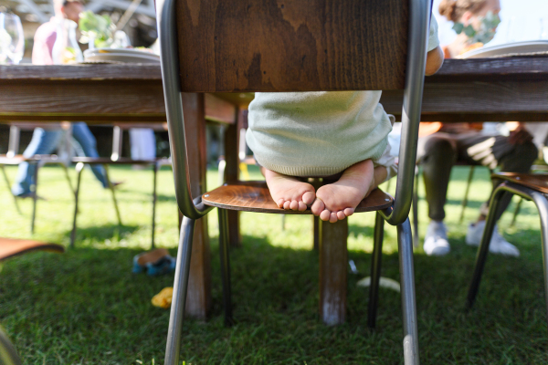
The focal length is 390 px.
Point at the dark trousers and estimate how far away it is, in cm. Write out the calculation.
Pixel: (470, 154)
Opposite edges: (423, 172), (536, 148)
Apparent span = √((536 − 423)² + (172 − 148)²) = 116 px
Real span ≈ 53.6 cm
Distance = focal length × real span / apparent span = 390 × 53.6 / 116 = 180.2 cm
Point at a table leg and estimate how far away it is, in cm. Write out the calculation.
Pixel: (196, 188)
Opposite edges: (194, 93), (200, 318)
Apparent span = √((200 − 194)² + (318 − 93)²) = 225 px
Real span ≈ 66.3 cm
Distance = focal length × real span / apparent span = 390 × 66.3 / 225 = 114.9 cm
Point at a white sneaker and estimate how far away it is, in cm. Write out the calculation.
Pixel: (494, 243)
Opposite edges: (468, 229), (519, 254)
Apparent span = √((519 − 468)² + (254 − 229)²) = 57 px
Real span ≈ 25.9 cm
Distance = focal length × real span / apparent span = 390 × 25.9 / 57 = 177.2 cm
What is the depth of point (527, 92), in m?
0.951
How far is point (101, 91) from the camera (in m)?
1.039
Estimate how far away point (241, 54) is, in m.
0.664
